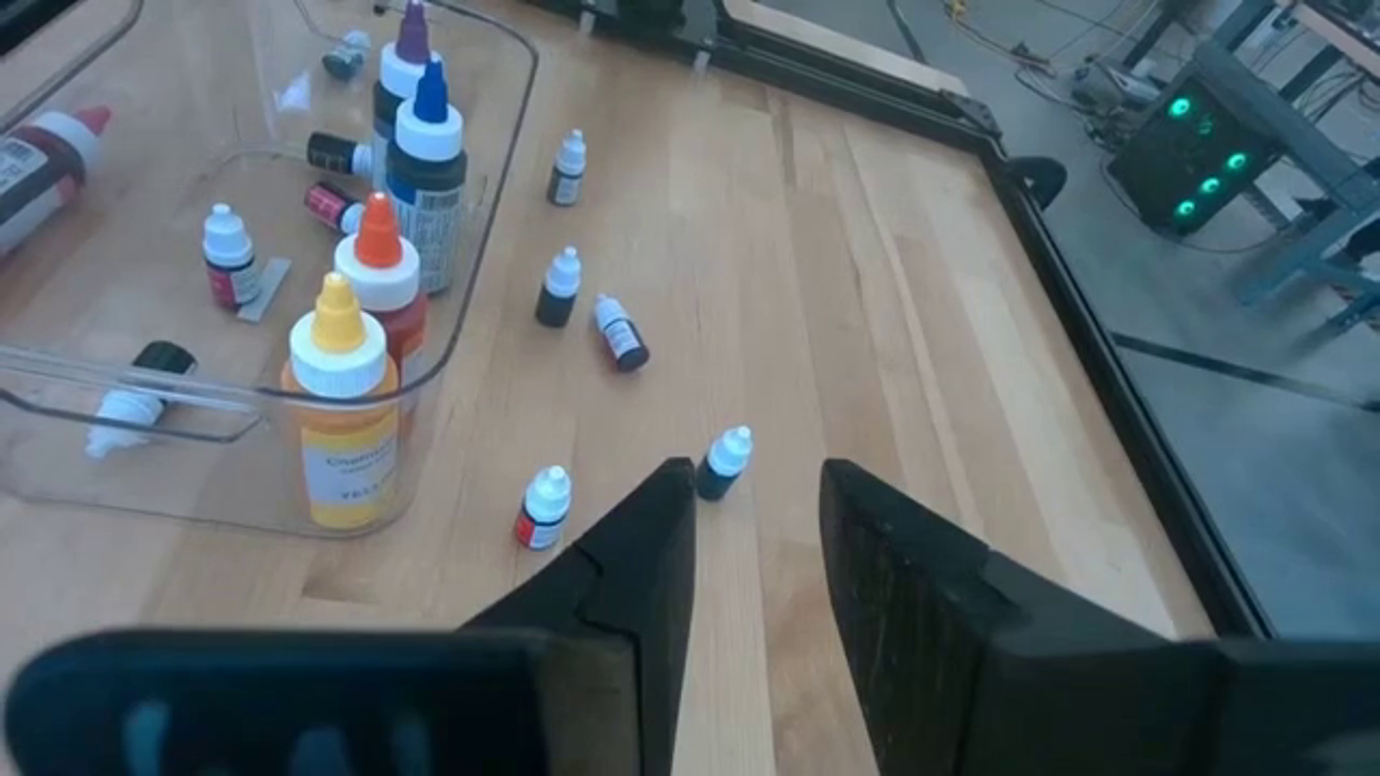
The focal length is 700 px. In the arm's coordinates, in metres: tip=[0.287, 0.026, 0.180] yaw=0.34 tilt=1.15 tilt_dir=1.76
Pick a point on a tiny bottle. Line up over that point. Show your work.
Tiny bottle: pixel (563, 276)
Going straight down, the gripper lands: below the picture
Error right in the picture: about -0.032 m
Error up in the picture: about 0.225 m
Picture right, in the arm's axes = (cos(yaw), sin(yaw)) = (cos(0.34), sin(0.34)) = (0.943, 0.333)
Picture up, in the arm's axes = (-sin(yaw), cos(yaw)) = (-0.333, 0.943)
Move = error right * picture right + error up * picture up = -0.032 * (0.943, 0.333) + 0.225 * (-0.333, 0.943) = (-0.105, 0.202) m
New position = tip + move = (0.287, 0.026) + (-0.105, 0.202) = (0.182, 0.228) m
Distance to move = sqrt((-0.105)^2 + 0.202^2) = 0.228 m
Lined up before moving (within 0.02 m)? 0.228 >= 0.02, so no
